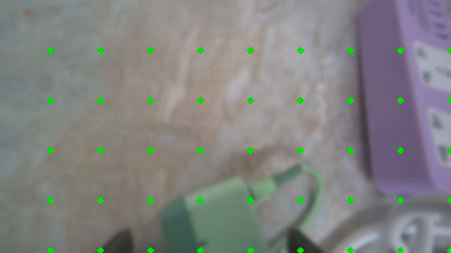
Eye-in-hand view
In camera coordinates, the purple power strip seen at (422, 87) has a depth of 12.4 centimeters.
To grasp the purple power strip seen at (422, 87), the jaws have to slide right.
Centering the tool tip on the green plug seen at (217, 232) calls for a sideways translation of 0.4 centimeters right.
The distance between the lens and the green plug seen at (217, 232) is 8.6 centimeters.
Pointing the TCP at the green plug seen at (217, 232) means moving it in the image up.
